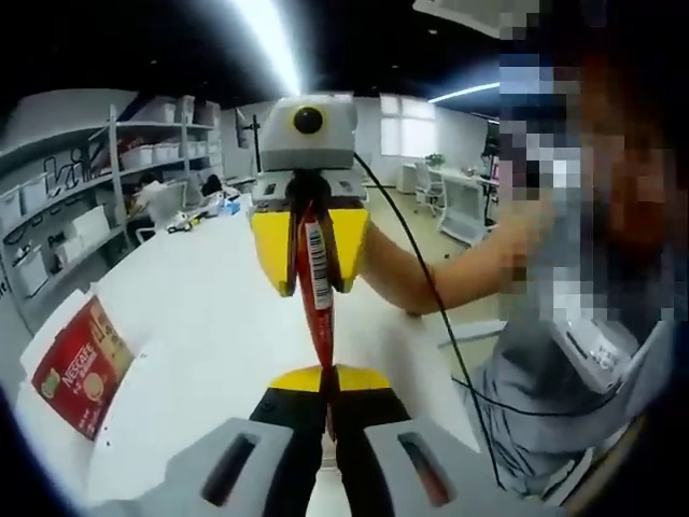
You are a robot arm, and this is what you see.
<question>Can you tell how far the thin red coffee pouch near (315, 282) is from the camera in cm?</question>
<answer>9.8</answer>
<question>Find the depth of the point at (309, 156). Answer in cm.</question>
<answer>16.5</answer>
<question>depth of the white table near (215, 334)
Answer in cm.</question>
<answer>40.4</answer>
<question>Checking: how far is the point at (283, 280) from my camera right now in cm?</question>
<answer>8.8</answer>
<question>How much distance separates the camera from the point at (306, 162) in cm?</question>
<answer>16.9</answer>
